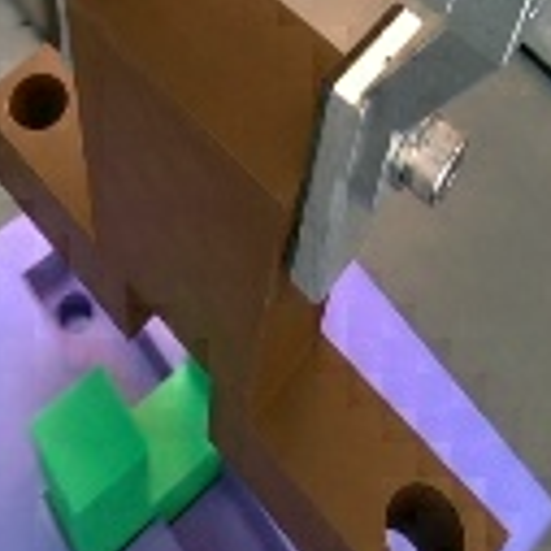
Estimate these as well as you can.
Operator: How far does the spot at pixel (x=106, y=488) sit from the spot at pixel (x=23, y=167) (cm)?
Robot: Around 8.8 cm.
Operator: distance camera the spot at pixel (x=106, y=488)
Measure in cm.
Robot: 21.6 cm.
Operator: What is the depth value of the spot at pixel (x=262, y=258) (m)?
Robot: It's 0.147 m away.
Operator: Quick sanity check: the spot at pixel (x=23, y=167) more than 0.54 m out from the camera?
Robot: no
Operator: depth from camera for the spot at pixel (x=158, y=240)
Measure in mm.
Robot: Close to 179 mm.
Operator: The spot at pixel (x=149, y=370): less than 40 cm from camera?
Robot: yes
